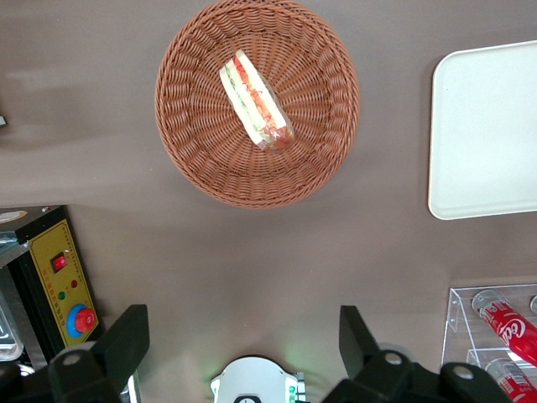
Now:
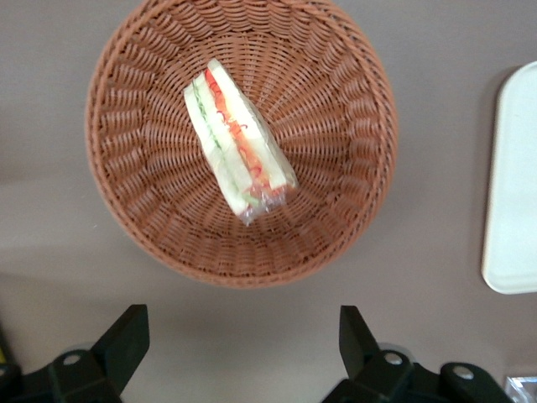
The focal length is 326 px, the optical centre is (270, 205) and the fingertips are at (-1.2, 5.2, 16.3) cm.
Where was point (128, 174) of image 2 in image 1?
[179, 128]
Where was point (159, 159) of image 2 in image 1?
[200, 119]
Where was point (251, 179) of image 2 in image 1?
[265, 122]
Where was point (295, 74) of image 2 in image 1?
[293, 60]
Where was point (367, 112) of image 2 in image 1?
[341, 85]
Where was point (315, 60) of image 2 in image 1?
[307, 50]
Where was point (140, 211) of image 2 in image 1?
[187, 154]
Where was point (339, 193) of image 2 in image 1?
[323, 143]
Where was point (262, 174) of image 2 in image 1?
[271, 119]
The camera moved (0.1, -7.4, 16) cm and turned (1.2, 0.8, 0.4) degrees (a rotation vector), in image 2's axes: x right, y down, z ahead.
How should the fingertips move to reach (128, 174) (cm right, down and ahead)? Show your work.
Match in image 1: (179, 128)
Lens distortion: small
Corrected for the turn = (179, 128) rotated by (-1.2, -0.8, -0.4) degrees = (174, 136)
Disparity in x = 174 - 128 = 46 px
Pixels from centre = 174 - 270 = -96 px
Depth = (focal length * move right - pixels from centre * move ahead) / disparity = (326 * 0.1 - (-96) * 16) / 46 = (32.6 - (-1536)) / 46 = 1568.6 / 46 = 34.1 cm
Right of the camera = (x - centre x) * depth / focal length = (128 - 270) * 34.1 / 326 = -14.9 cm
Down from the camera = (y - centre y) * depth / focal length = (174 - 205) * 34.1 / 326 = -3.2 cm
From the fingertips = (right, down, depth) - fingertips = (-14.9, -3.2, 34.1) - (-1.2, 5.2, 16.3) = (-13.7, -8.4, 17.8) cm
Between the fingers? no
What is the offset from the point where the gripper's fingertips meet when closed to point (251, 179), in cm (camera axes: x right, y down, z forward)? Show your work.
Match in image 1: (265, 122)
Lens distortion: small
Corrected for the turn = (265, 122) rotated by (-1.2, -0.8, -0.4) degrees = (260, 129)
Disparity in y = 129 - 179 = -50 px
Pixels from centre = 129 - 205 = -76 px
Depth = (focal length * move down - pixels from centre * move ahead) / disparity = (326 * (-7.4) - (-76) * 16) / (-50) = (-2412.4 - (-1216)) / (-50) = -1196.4 / (-50) = 23.9 cm
Right of the camera = (x - centre x) * depth / focal length = (251 - 270) * 23.9 / 326 = -1.4 cm
Down from the camera = (y - centre y) * depth / focal length = (179 - 205) * 23.9 / 326 = -1.9 cm
From the fingertips = (right, down, depth) - fingertips = (-1.4, -1.9, 23.9) - (-1.2, 5.2, 16.3) = (-0.2, -7.1, 7.6) cm
Between the fingers? no
